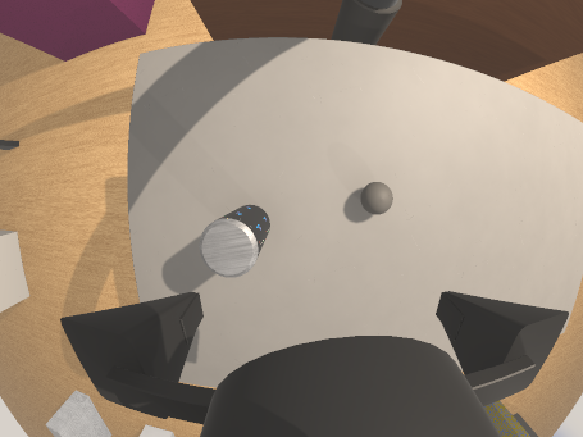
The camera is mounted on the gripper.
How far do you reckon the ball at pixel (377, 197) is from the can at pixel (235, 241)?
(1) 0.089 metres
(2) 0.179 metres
(2)

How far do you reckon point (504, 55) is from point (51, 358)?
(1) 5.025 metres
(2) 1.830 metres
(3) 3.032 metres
(3)

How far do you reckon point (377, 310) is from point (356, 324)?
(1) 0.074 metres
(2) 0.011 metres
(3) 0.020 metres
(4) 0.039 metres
(4)

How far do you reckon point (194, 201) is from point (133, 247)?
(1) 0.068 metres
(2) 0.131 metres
(2)

